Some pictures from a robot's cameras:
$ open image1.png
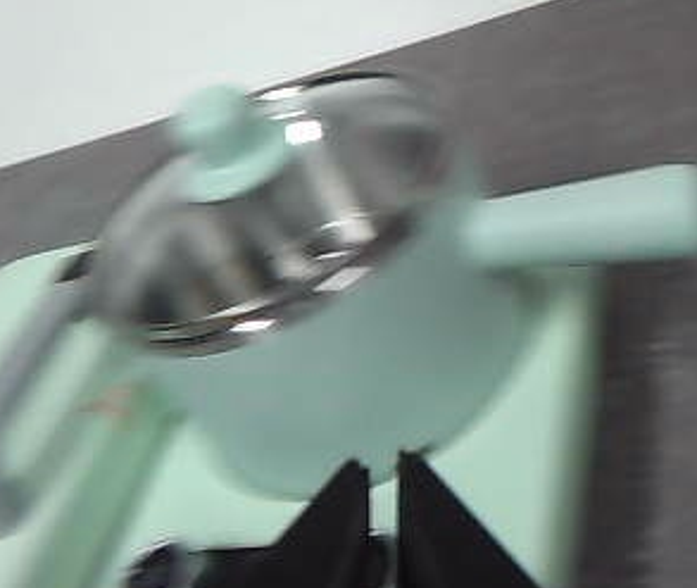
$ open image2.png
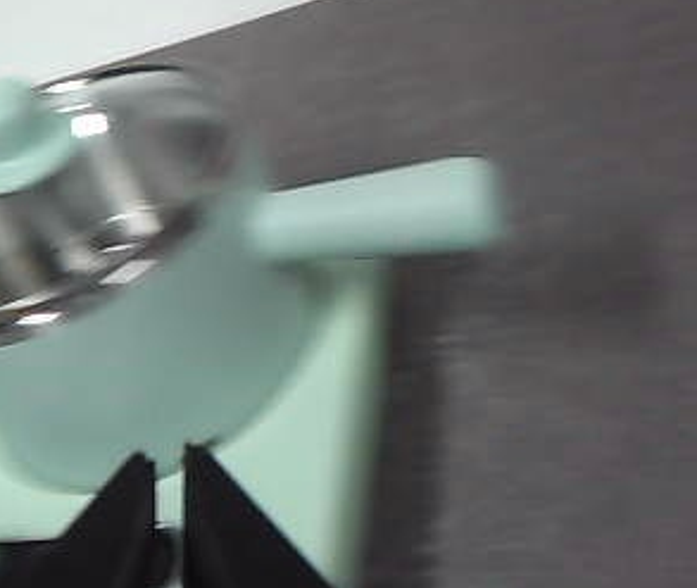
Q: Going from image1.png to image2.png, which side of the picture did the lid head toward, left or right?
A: left
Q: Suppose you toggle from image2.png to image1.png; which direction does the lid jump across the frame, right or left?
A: right
